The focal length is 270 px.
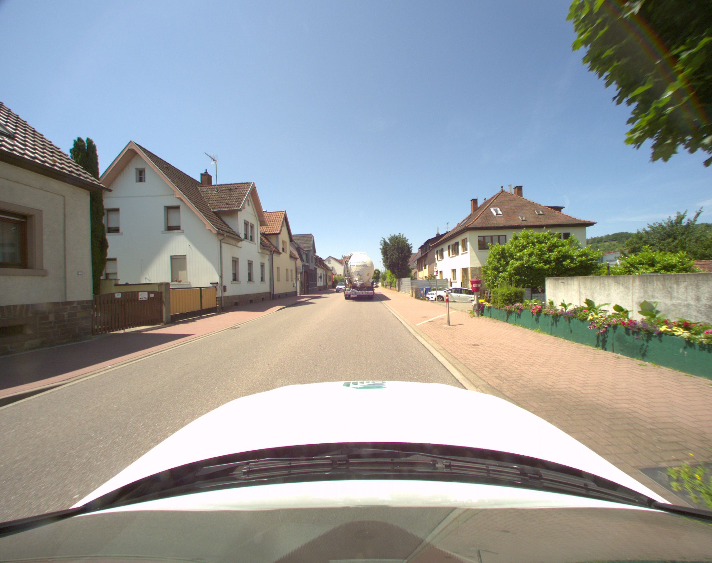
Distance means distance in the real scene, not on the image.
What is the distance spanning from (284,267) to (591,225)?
96.4ft

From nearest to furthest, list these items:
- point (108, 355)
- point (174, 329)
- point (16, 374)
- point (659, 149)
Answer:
1. point (659, 149)
2. point (16, 374)
3. point (108, 355)
4. point (174, 329)

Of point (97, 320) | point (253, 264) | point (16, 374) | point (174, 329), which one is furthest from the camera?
point (253, 264)

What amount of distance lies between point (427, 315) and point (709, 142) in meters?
9.85

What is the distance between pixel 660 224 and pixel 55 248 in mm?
50530

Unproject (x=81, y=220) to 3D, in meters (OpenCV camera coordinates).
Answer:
(-8.35, -1.77, 7.97)

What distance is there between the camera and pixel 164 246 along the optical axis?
15.5 meters

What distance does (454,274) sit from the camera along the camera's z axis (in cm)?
2965

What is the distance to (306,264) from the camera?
38.9 metres

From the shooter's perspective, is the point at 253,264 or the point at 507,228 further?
the point at 507,228

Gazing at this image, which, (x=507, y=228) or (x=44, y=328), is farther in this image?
(x=507, y=228)

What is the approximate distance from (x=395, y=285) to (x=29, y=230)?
121 feet

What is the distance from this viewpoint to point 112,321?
29.3 feet

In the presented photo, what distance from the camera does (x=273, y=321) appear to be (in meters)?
11.2

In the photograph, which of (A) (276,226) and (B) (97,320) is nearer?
(B) (97,320)

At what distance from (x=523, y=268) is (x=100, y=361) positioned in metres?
20.8

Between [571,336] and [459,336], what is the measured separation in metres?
2.28

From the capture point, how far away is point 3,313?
20.3 ft

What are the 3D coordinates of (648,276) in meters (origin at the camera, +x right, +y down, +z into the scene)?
(18.95, -0.22, 17.53)

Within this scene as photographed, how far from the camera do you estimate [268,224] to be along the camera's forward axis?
2721 centimetres

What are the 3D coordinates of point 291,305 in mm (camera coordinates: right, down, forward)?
(-4964, 1790, 18935)

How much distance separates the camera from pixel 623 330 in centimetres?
454

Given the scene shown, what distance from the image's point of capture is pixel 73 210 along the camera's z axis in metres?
7.74
